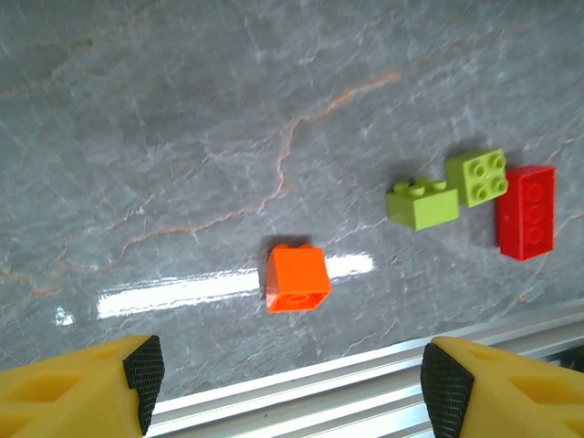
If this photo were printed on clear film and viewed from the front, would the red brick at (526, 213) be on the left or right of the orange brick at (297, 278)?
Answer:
right
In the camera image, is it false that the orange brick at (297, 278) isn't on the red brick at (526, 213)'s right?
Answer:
no
